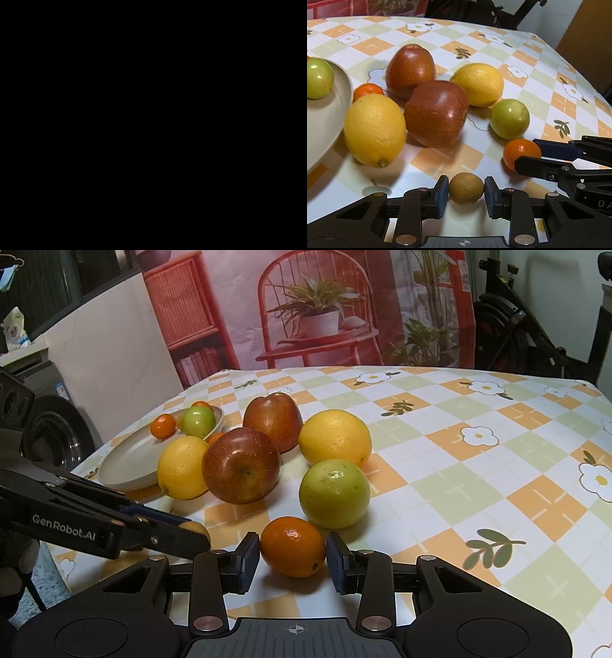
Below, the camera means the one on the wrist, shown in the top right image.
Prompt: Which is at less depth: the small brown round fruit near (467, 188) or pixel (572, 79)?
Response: The small brown round fruit near (467, 188).

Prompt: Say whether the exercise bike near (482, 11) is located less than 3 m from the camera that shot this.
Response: Yes.

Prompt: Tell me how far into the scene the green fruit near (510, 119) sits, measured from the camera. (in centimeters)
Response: 21.0 cm.

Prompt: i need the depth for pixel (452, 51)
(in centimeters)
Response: 35.2 cm.

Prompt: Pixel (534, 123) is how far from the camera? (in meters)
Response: 0.272 m.

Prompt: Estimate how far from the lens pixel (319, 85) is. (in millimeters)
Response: 177 mm.

